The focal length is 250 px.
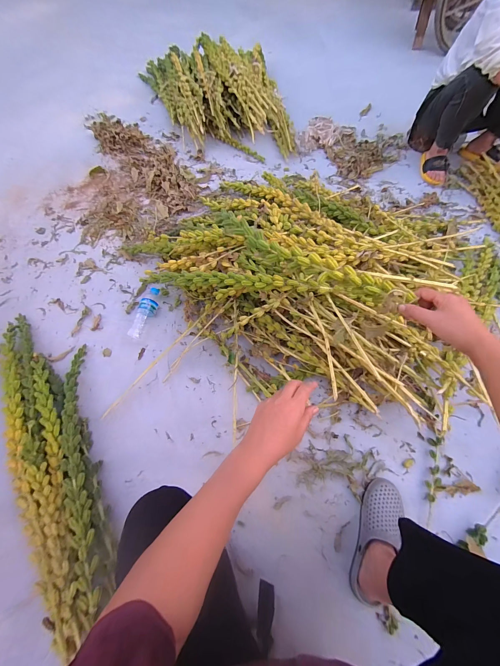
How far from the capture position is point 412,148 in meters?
1.350

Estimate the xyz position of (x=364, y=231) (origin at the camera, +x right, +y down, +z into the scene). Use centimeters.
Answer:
(40.2, -35.8, 88.2)

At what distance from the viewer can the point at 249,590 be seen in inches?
23.31

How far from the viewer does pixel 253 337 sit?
2.817ft

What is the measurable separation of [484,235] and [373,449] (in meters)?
1.044

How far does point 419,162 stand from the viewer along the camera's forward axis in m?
1.283

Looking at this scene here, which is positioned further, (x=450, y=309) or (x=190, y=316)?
(x=190, y=316)

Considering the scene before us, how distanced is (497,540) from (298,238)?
3.089ft

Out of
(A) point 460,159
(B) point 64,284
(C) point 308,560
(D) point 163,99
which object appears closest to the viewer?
(C) point 308,560

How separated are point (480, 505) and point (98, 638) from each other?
2.842 ft

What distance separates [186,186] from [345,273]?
109.3 centimetres

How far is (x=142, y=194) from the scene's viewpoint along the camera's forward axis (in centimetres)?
125.0

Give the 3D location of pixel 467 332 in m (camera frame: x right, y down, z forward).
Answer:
(0.313, 0.000, 0.361)

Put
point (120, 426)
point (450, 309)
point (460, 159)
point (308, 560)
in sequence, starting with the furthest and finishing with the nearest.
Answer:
point (460, 159)
point (120, 426)
point (308, 560)
point (450, 309)

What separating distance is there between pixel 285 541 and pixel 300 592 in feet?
0.323

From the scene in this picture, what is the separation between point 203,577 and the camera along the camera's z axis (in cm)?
29.3

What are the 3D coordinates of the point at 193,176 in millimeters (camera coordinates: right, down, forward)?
(-294, -812, 1293)

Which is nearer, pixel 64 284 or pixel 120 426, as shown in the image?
pixel 120 426

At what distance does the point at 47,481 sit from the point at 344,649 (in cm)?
78.2

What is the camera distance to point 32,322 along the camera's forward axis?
35.99 inches

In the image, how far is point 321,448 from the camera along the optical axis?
72.9 centimetres

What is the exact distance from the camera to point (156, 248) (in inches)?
39.08
